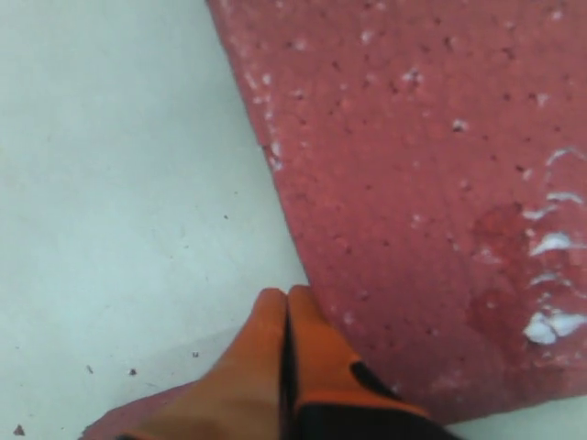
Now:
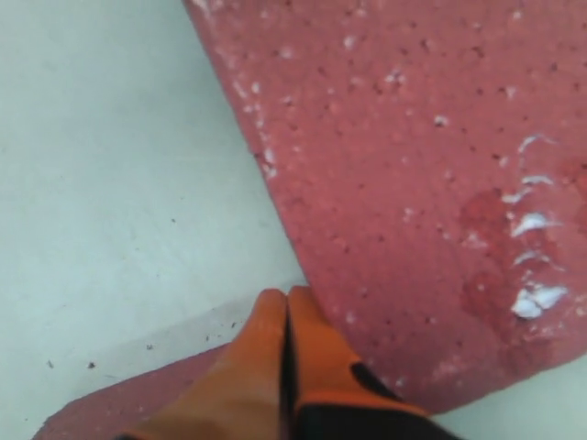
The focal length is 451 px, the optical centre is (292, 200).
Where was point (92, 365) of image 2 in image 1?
[133, 372]
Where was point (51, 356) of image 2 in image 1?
[91, 360]
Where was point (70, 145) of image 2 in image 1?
[115, 132]
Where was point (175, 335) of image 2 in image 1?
[223, 342]
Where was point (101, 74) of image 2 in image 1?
[150, 54]
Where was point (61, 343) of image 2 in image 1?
[102, 347]
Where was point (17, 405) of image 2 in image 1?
[54, 412]
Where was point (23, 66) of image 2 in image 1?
[66, 45]
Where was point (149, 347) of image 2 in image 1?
[194, 355]
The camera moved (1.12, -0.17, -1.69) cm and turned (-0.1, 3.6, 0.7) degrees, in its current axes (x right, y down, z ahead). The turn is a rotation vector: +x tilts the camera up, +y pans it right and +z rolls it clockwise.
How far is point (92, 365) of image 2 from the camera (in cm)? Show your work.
In image 1: (133, 372)
Lens distortion: small
Without the rotation = (133, 372) rotated by (0.1, -3.6, -0.7) degrees = (103, 377)
Parallax in y = 377 - 365 = 12 px
Pixels from centre = 377 - 200 = 177 px
Depth = (focal length * move down - pixels from centre * move ahead) / parallax = (451 * (-0.17) - 177 * (-1.69)) / 12 = (-76.67 - (-299.13)) / 12 = 222.46 / 12 = 18.5 cm
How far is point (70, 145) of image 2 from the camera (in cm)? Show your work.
In image 1: (115, 132)
Lens distortion: small
Without the rotation = (115, 132) rotated by (0.1, -3.6, -0.7) degrees = (81, 132)
Parallax in y = 132 - 145 = -13 px
Pixels from centre = 132 - 200 = -68 px
Depth = (focal length * move down - pixels from centre * move ahead) / parallax = (451 * (-0.17) - (-68) * (-1.69)) / (-13) = (-76.67 - 114.92) / (-13) = -191.59 / (-13) = 14.7 cm
